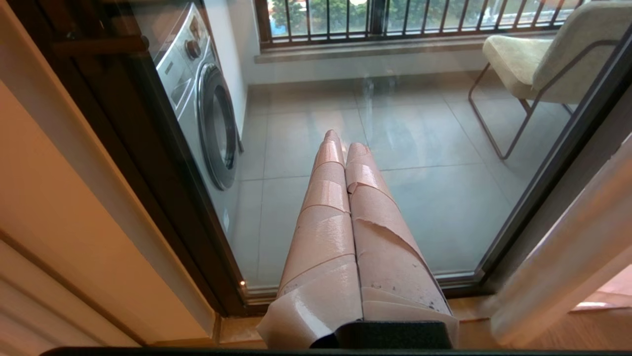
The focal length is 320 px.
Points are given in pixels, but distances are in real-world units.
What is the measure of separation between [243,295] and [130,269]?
1.402 feet

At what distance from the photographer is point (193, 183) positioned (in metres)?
0.661

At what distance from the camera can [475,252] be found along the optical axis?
103.3 cm

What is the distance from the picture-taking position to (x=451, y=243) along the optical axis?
1.007 metres

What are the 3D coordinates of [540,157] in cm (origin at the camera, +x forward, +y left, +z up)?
(74.3, -53.0, 6.7)

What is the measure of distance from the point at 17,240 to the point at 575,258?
3.840 ft

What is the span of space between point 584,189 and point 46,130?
0.970 meters

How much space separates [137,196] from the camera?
0.635m

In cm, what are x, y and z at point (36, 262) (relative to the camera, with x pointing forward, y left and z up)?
(66.0, 57.4, -15.6)

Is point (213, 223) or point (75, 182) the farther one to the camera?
point (213, 223)

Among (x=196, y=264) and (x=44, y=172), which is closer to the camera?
(x=44, y=172)

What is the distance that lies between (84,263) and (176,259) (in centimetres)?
19.0

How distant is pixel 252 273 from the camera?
1.064 meters

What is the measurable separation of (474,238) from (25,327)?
3.793 ft

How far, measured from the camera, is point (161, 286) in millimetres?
747

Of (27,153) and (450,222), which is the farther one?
(450,222)

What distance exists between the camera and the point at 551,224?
0.786m

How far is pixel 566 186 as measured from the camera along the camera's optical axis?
71.7cm

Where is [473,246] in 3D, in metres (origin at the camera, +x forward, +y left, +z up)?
(1.015, -0.504, -0.194)

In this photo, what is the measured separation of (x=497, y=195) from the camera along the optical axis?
0.837m

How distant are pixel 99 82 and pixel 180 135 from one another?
0.153m
